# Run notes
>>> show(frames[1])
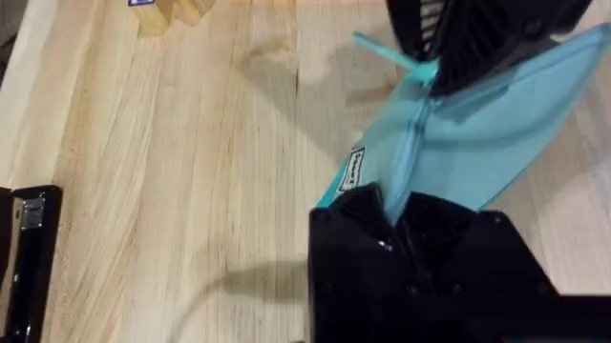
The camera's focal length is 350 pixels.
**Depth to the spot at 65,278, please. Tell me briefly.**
It's about 29.1 cm away.

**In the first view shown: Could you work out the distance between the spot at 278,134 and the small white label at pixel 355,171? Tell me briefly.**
11.5 cm or so.

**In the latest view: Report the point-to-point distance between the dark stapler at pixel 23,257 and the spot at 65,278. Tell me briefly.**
About 3.7 cm apart.

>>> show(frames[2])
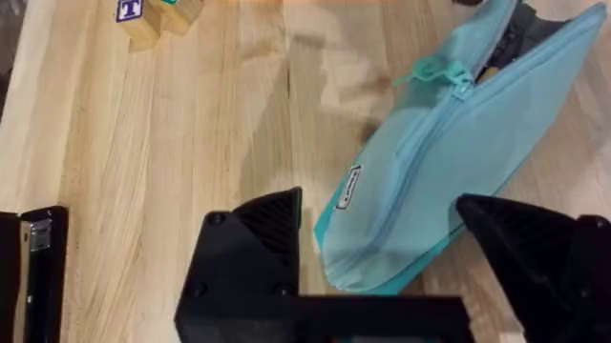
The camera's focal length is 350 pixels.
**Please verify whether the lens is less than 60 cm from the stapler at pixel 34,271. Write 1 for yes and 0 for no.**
1

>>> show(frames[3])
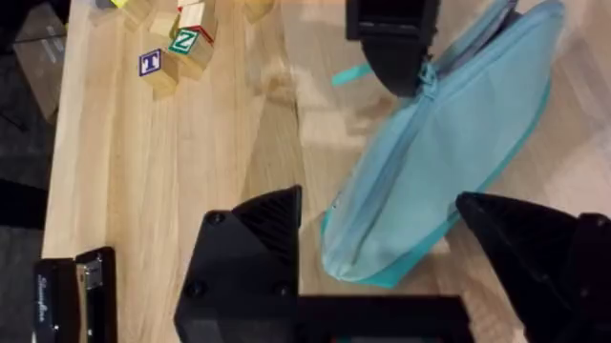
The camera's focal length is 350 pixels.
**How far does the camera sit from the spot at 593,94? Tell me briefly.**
27.2 cm.

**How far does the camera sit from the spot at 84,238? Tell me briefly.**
Looks like 38.2 cm.

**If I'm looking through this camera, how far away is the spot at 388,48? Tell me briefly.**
I'd say 16.5 cm.

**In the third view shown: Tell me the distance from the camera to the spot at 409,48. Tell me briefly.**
Its depth is about 16.1 cm.

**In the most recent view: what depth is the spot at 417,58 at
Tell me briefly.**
It's about 16.6 cm away.

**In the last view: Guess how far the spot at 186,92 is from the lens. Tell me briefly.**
About 39.8 cm.

